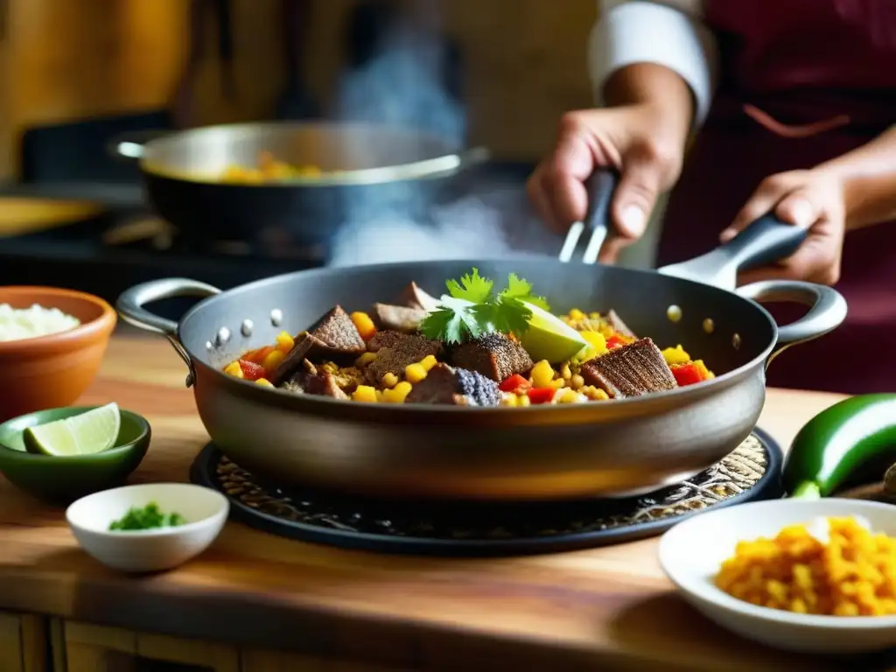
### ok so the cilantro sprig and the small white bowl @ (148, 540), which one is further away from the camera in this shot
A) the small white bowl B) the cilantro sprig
B

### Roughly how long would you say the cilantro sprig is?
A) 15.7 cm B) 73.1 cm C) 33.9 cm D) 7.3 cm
D

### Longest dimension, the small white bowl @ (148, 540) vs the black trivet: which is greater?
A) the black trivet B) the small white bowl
A

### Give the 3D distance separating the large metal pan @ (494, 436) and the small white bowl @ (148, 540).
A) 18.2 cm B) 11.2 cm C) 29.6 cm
A

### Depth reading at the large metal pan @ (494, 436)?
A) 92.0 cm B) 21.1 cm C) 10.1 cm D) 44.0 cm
A

